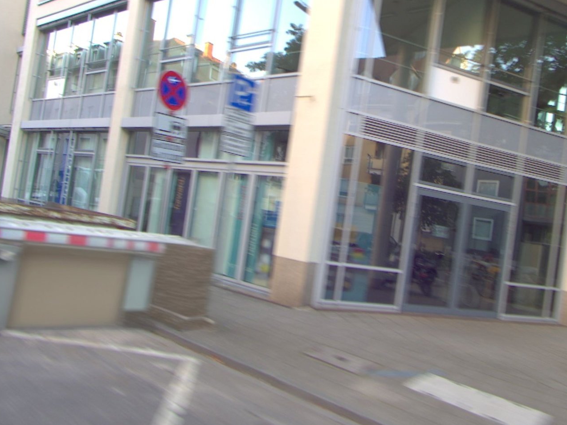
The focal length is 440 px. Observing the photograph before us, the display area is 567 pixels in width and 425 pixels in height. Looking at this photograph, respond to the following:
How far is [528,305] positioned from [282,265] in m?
6.75

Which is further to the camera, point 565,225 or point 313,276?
point 565,225

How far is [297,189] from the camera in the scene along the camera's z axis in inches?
303

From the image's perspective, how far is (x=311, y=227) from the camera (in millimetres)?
7428

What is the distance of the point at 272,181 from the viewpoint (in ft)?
28.5

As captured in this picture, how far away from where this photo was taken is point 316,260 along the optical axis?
24.8ft

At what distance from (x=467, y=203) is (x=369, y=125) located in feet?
8.50

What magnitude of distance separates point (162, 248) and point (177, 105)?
95.5 inches

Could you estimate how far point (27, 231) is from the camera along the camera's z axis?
15.6 ft

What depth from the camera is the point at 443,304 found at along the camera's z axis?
30.4 feet

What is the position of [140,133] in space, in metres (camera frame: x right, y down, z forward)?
(-3.74, -2.00, 12.18)

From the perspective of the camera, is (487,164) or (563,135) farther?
(563,135)

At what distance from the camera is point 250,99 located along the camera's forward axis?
19.1 feet

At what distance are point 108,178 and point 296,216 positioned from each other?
20.8 feet

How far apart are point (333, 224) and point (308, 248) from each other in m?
0.67

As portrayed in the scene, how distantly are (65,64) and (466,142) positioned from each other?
12.3 metres

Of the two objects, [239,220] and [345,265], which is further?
[239,220]

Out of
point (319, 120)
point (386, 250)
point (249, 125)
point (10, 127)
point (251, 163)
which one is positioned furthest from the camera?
point (10, 127)

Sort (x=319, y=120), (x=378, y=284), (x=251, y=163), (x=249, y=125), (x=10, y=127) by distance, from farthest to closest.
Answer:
(x=10, y=127) > (x=378, y=284) > (x=251, y=163) > (x=319, y=120) > (x=249, y=125)

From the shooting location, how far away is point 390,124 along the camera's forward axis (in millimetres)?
7945

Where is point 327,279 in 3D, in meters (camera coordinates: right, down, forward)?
(0.80, 1.15, 7.84)

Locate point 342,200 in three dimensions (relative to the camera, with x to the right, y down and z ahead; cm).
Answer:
(109, -21, 790)

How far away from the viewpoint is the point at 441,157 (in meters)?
8.54
